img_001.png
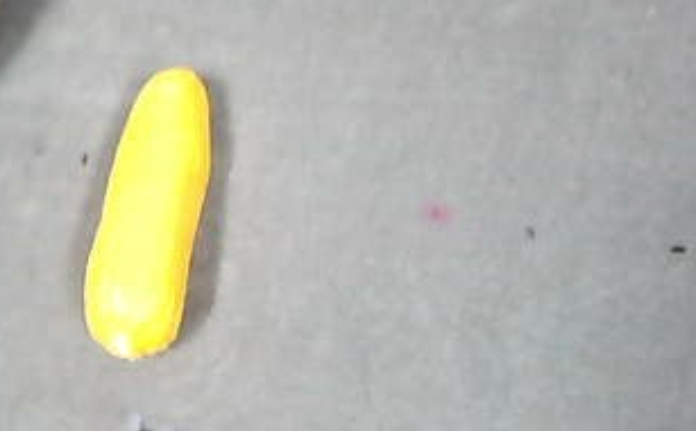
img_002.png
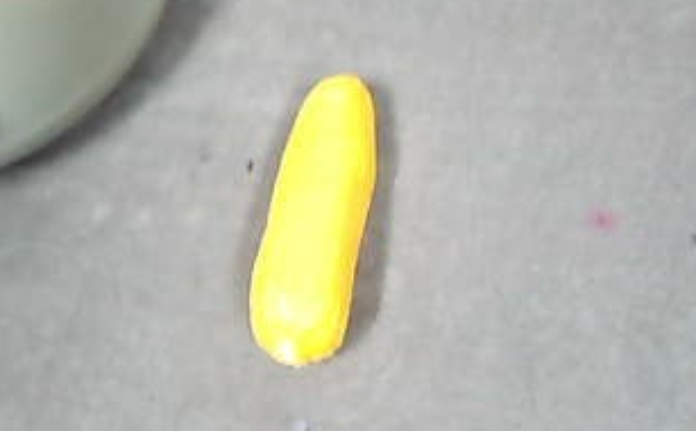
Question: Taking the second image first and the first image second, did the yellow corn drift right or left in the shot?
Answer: Left

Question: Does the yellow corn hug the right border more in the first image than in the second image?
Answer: No

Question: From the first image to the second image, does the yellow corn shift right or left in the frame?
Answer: Right

